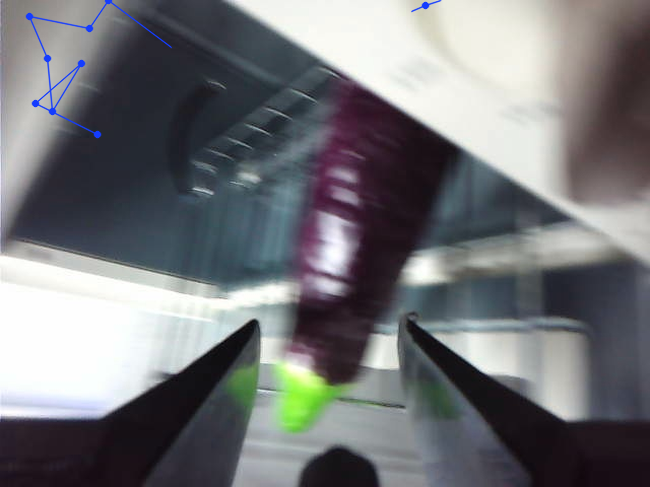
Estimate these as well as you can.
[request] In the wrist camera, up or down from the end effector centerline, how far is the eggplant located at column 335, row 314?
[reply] up: 0.1 cm
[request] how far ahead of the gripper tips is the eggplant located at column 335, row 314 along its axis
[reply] 0.7 cm
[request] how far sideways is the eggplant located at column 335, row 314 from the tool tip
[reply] right: 0.1 cm
